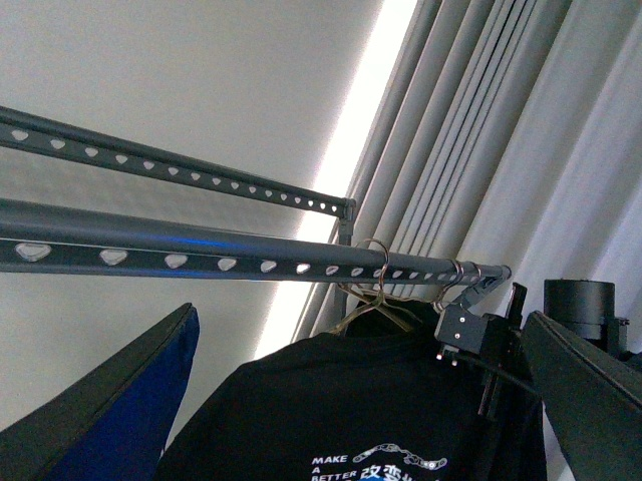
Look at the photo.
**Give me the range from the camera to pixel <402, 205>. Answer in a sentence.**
In this image, the depth of pixel <402, 205> is roughly 51.3 in.

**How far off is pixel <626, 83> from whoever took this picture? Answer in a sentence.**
The distance between the lens and pixel <626, 83> is 35.2 in.

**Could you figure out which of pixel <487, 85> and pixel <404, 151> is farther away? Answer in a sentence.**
Seen from the camera, of pixel <487, 85> and pixel <404, 151> the further one is pixel <404, 151>.

